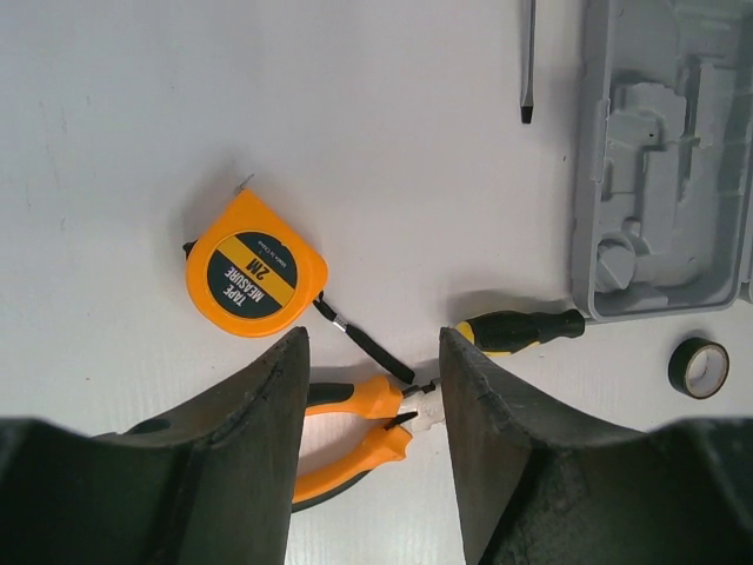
Operator: Which side, right or left, should the arm veer to avoid clipping the tape measure?
Robot: Right.
Operator: Hooking the tape measure and towing it leftward across the picture would take it which way, toward the centre or away from the centre?
Robot: Away from the centre.
Operator: If the grey tool case at (662, 234) were slid straight up to the top edge of the photo, would it still be in the right half?
Robot: Yes.
Operator: Right or left: which direction should I push the grey tool case at (662, 234) to widen its gap from the photo's centre line?
Robot: Right.
